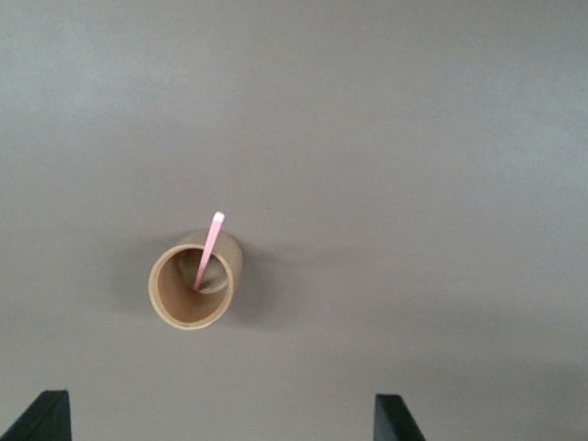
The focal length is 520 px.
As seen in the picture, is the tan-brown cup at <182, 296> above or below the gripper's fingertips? The tan-brown cup at <182, 296> appears above the gripper's fingertips in the picture.
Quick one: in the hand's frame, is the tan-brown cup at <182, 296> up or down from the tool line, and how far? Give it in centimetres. You'd move 7.0 cm down.
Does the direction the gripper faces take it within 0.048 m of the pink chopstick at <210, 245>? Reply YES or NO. YES
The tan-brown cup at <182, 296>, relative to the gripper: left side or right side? My answer: left.
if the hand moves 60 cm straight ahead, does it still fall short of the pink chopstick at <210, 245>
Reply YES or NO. NO
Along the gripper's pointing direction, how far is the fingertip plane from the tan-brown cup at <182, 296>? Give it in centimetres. 38.6 cm in the pointing direction.
